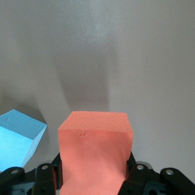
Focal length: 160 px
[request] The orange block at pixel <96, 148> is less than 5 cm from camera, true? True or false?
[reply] False
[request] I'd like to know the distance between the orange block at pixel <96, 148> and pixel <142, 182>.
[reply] 4.4 cm
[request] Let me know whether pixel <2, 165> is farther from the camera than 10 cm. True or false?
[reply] True
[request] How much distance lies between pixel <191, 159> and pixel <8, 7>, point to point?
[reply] 39.0 cm
